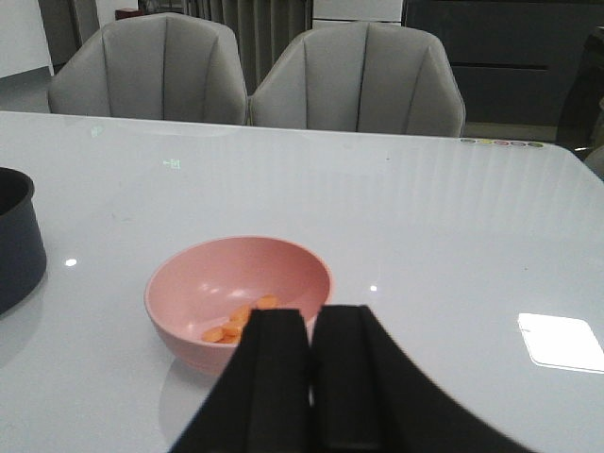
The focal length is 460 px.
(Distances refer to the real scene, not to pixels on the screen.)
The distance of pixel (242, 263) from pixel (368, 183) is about 0.301 m.
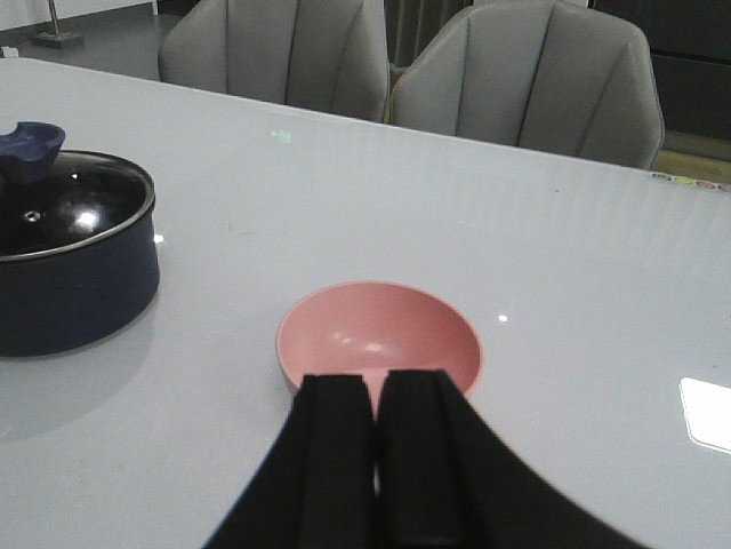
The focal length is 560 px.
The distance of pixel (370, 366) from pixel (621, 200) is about 0.465 m.
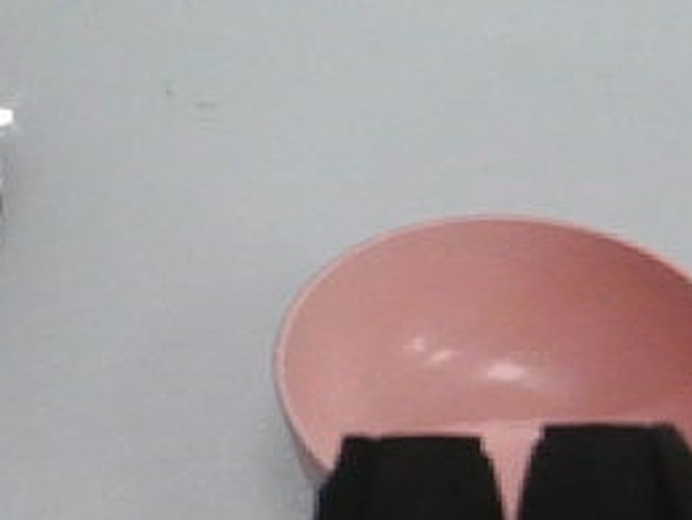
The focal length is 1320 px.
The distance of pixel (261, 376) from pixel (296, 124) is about 0.163 m.
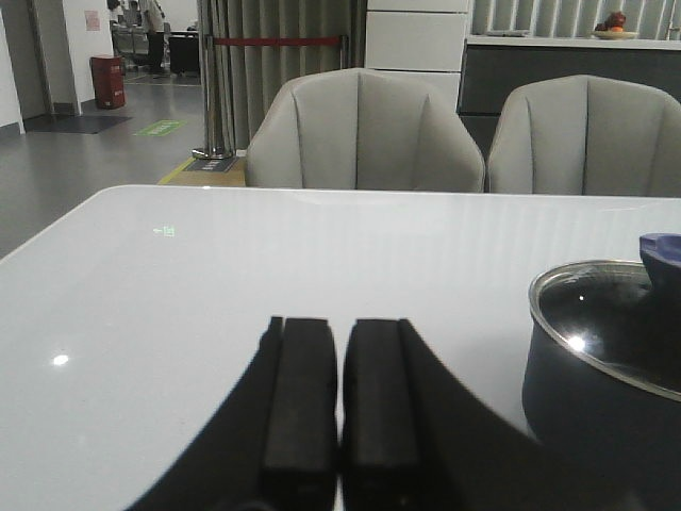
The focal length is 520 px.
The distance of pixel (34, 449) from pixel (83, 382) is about 0.068 m.
